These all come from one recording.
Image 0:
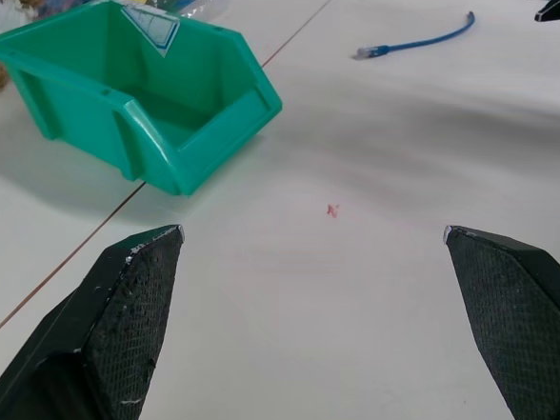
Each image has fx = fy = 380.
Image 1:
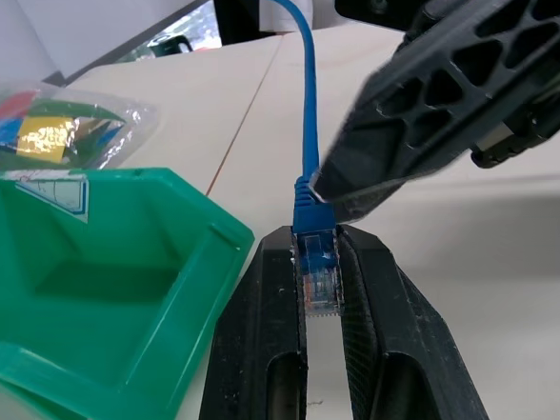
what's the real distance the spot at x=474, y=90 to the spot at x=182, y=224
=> 17.0 cm.
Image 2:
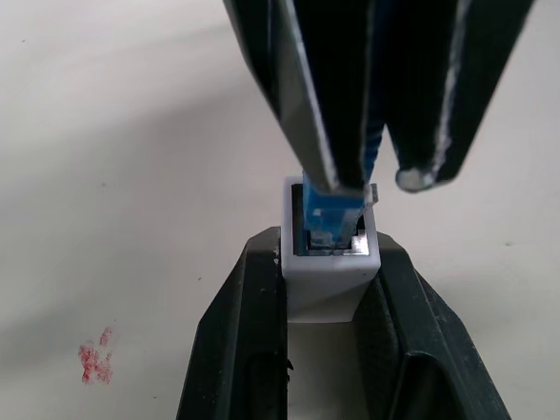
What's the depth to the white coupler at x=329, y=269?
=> 6.8 cm.
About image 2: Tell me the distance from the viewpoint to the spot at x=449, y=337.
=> 6.0 cm.
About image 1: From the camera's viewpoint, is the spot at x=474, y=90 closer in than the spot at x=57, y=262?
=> Yes.
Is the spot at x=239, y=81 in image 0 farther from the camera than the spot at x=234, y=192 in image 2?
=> Yes.
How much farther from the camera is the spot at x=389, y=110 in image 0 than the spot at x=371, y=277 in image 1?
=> 27.6 cm.
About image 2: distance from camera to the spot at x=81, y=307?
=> 9.3 cm.
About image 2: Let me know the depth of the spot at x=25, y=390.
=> 8.4 cm.
